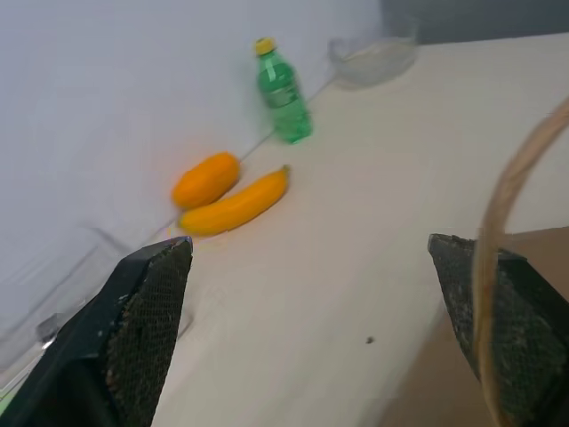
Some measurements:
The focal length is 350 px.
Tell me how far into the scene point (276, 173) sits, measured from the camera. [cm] 47.5 cm.
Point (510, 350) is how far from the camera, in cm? 6.8 cm.
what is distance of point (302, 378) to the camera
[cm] 27.7 cm.
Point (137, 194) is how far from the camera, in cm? 48.6 cm.
